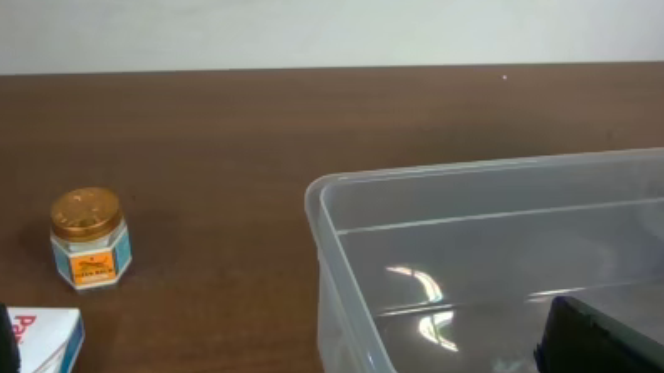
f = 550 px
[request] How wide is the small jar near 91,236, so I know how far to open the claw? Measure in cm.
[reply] Just about 4.1 centimeters.
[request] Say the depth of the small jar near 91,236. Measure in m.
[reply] Roughly 0.305 meters from the viewpoint.
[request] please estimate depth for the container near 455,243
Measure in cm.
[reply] That's 29.6 centimeters.
